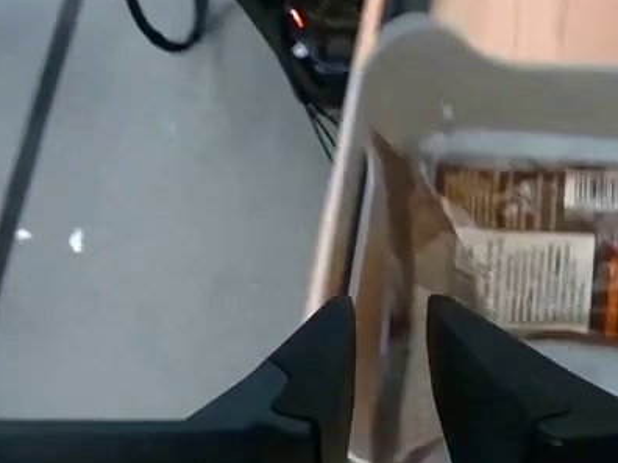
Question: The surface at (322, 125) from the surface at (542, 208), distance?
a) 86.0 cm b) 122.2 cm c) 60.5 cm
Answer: a)

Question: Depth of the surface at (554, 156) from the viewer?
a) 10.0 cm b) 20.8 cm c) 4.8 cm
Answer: b)

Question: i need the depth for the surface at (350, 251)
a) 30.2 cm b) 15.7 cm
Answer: b)

